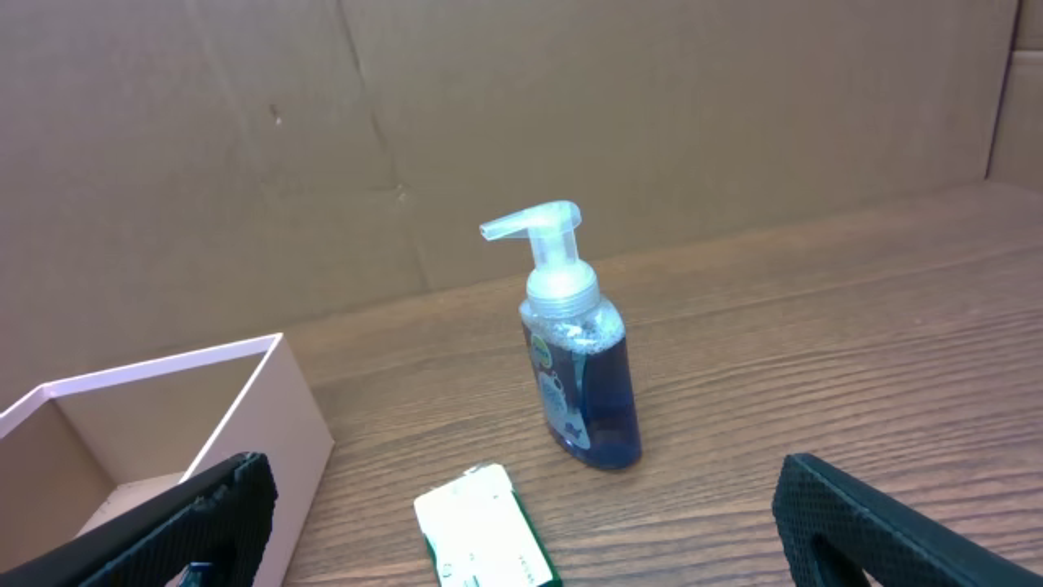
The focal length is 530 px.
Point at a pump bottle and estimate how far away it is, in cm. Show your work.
Position in the image: (571, 317)
Edge pixels: (529, 209), (617, 467)
Size in pixels = √((617 − 529)² + (467 − 209)²) = 273 px
Real size ≈ 16.9 cm
Distance from the camera = focal length × real size / size in pixels = 530 × 16.9 / 273 = 32.8 cm
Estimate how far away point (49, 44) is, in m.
0.510
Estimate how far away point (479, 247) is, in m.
0.621
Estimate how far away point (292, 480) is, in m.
0.349
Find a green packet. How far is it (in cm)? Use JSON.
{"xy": [486, 551], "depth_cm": 26.6}
